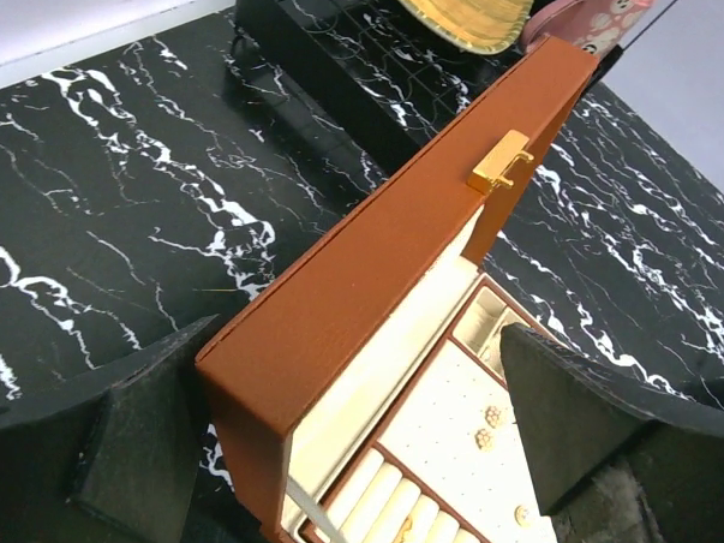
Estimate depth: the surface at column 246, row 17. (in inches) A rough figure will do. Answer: Somewhere near 16 inches.
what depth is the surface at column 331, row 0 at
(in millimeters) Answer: 526 millimeters.
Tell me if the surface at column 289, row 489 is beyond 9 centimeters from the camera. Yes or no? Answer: Yes.
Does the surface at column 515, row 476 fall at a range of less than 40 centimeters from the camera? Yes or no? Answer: Yes.
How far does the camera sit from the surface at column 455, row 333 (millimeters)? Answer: Close to 335 millimeters.
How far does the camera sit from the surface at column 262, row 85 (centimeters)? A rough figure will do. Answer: It's roughly 44 centimeters from the lens.
